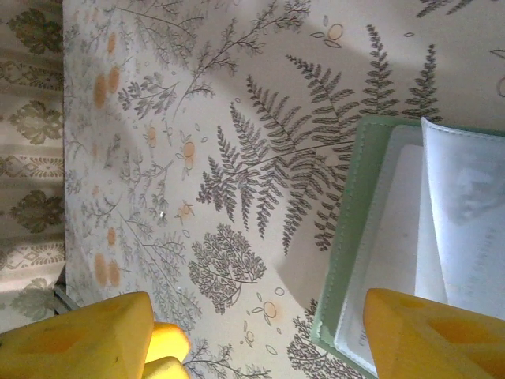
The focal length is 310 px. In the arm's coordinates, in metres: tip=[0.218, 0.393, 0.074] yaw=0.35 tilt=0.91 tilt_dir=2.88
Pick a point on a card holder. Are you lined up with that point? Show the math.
Card holder: at (353, 237)
Spot straight below the gripper: (353, 273)
Error right in the picture ≈ 0.000 m
Error up in the picture ≈ 0.015 m
Picture right, in the arm's axes = (cos(yaw), sin(yaw)) = (cos(0.35), sin(0.35)) = (0.939, 0.343)
Picture up, in the arm's axes = (-sin(yaw), cos(yaw)) = (-0.343, 0.939)
Move = error right × picture right + error up × picture up = 0.000 × (0.939, 0.343) + 0.015 × (-0.343, 0.939) = (-0.005, 0.014) m
Target = tip + move = (0.218, 0.393) + (-0.005, 0.014) = (0.213, 0.407) m
Length of the move = √((-0.005)² + 0.014²) = 0.015 m
Lined up (within 0.02 m)? 0.015 < 0.02, so yes
